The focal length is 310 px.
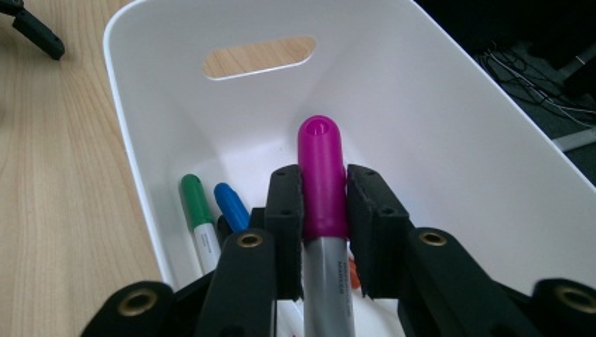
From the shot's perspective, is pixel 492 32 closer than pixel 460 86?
No

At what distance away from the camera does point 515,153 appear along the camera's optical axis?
16.5 cm

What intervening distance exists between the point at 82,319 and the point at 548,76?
6.907ft

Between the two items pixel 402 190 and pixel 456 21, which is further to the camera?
pixel 456 21

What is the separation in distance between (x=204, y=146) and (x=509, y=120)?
21.1 cm

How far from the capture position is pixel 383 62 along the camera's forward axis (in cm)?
22.2

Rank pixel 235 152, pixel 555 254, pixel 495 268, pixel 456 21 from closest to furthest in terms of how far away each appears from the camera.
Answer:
pixel 555 254
pixel 495 268
pixel 235 152
pixel 456 21

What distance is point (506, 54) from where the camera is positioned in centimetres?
162.4

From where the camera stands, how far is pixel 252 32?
0.609 feet

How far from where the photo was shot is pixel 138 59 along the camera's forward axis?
0.15 m

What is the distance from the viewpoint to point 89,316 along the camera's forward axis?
20.0 cm

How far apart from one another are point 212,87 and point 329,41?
90 mm

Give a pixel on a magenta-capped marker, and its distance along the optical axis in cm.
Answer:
[322,174], 9.8 cm

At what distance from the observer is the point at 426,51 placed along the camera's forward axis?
7.57 inches

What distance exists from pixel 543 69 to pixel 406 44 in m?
1.94

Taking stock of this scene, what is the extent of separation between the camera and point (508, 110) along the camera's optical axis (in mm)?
162

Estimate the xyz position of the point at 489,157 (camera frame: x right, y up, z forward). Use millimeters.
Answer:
(113, 6, 179)

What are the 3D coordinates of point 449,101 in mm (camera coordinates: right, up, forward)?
(95, 42, 190)
